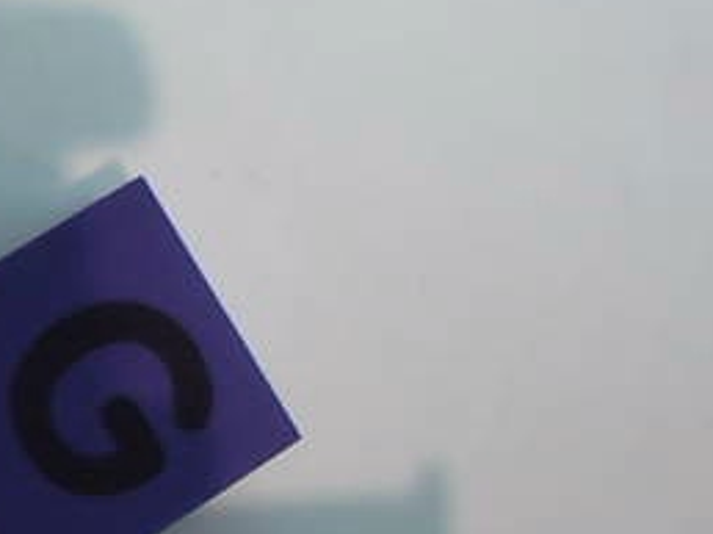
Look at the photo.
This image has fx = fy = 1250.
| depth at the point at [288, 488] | 0.26 meters. |
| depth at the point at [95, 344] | 0.20 meters. |
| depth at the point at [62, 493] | 0.19 meters. |
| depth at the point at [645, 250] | 0.28 meters. |
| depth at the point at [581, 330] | 0.28 meters. |
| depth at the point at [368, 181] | 0.26 meters. |
